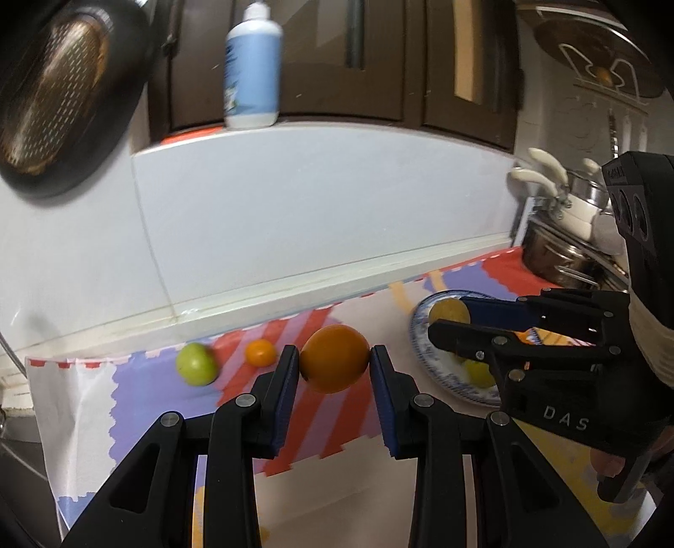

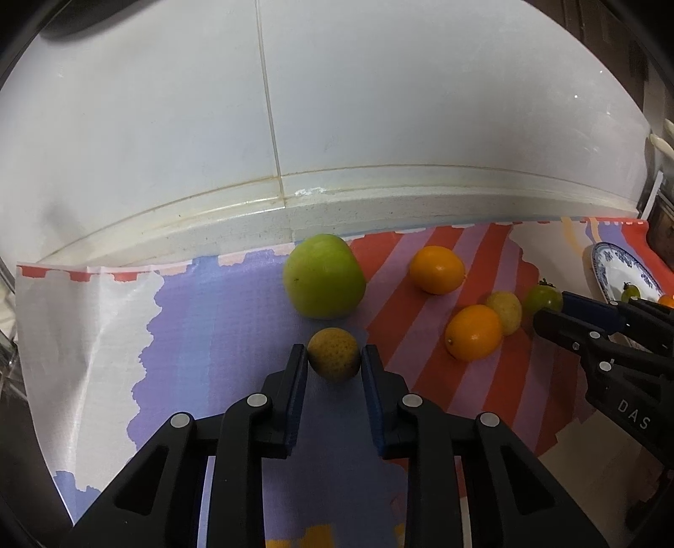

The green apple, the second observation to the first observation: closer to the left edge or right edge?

left edge

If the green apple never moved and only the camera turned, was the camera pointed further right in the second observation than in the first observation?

no

